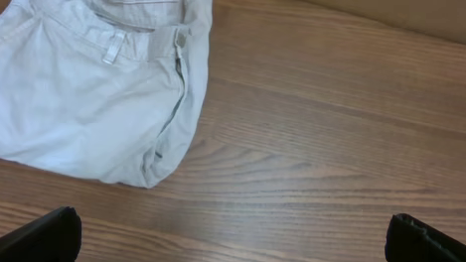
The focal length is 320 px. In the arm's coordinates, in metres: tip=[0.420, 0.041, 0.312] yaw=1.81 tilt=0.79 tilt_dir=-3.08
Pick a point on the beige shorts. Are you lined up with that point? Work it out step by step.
Beige shorts: at (72, 97)
Going straight down, the gripper lands at: (189, 218)
Gap right in the picture ≈ -0.142 m
Gap up in the picture ≈ 0.131 m
Picture right, in the arm's axes = (cos(yaw), sin(yaw)) = (cos(1.81), sin(1.81)) = (-0.237, 0.972)
Picture up, in the arm's axes = (-sin(yaw), cos(yaw)) = (-0.972, -0.237)
Move = gap right × picture right + gap up × picture up = -0.142 × (-0.237, 0.972) + 0.131 × (-0.972, -0.237) = (-0.094, -0.169) m
Target = tip + move = (0.420, 0.041) + (-0.094, -0.169) = (0.326, -0.128) m
Distance to move = √((-0.094)² + (-0.169)²) = 0.193 m
Lined up (within 0.02 m)? 0.193 ≥ 0.02, so no
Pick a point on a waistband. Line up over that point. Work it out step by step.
Waistband: at (102, 0)
Going straight down, the gripper lands at: (189, 218)
Gap right in the picture ≈ -0.124 m
Gap up in the picture ≈ 0.261 m
Picture right, in the arm's axes = (cos(yaw), sin(yaw)) = (cos(1.81), sin(1.81)) = (-0.237, 0.972)
Picture up, in the arm's axes = (-sin(yaw), cos(yaw)) = (-0.972, -0.237)
Move = gap right × picture right + gap up × picture up = -0.124 × (-0.237, 0.972) + 0.261 × (-0.972, -0.237) = (-0.224, -0.182) m
Target = tip + move = (0.420, 0.041) + (-0.224, -0.182) = (0.196, -0.141) m
Distance to move = √((-0.224)² + (-0.182)²) = 0.289 m
Lined up before the move (within 0.02 m)? 0.289 ≥ 0.02, so no
